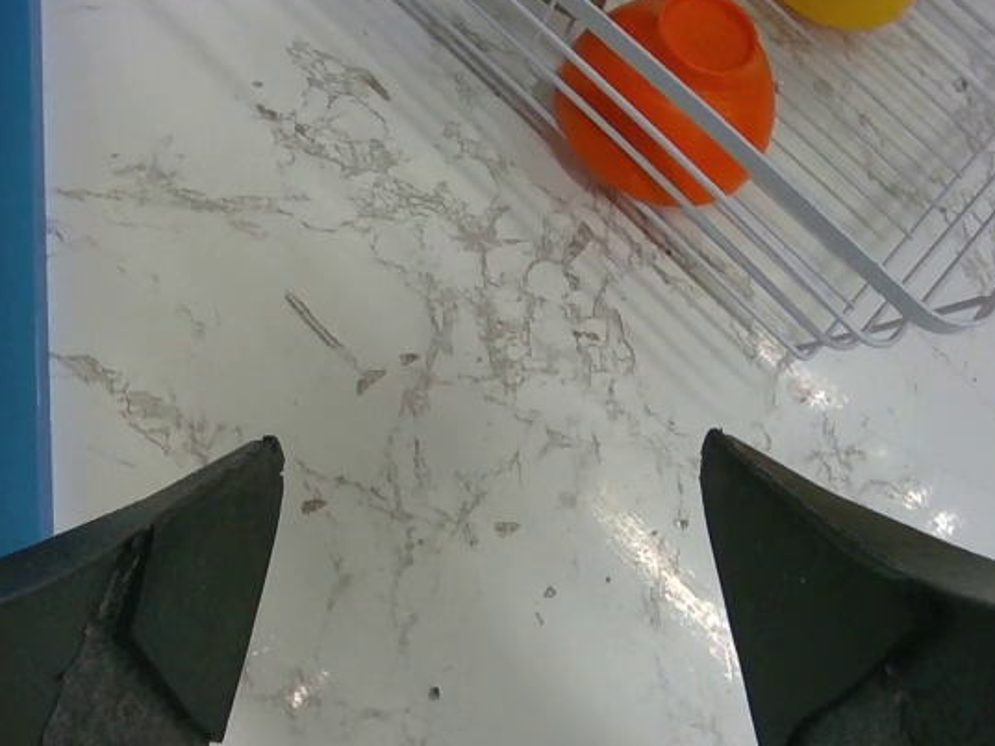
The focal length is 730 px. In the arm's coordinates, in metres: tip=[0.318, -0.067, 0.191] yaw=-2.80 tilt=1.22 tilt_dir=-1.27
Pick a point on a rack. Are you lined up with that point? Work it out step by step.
Rack: pixel (821, 232)
Spot straight below the gripper: (451, 543)
Error right in the image ~ 0.129 m
Error up in the image ~ 0.101 m
Image right, in the arm's axes = (cos(yaw), sin(yaw)) = (cos(-2.80), sin(-2.80)) = (-0.942, -0.335)
Image up, in the arm's axes = (-sin(yaw), cos(yaw)) = (0.335, -0.942)
Move = error right * image right + error up * image up = 0.129 * (-0.942, -0.335) + 0.101 * (0.335, -0.942) = (-0.088, -0.138) m
New position = tip + move = (0.318, -0.067) + (-0.088, -0.138) = (0.230, -0.205) m
Distance to move = sqrt((-0.088)**2 + (-0.138)**2) = 0.164 m
Lined up (within 0.02 m)? 0.164 >= 0.02, so no
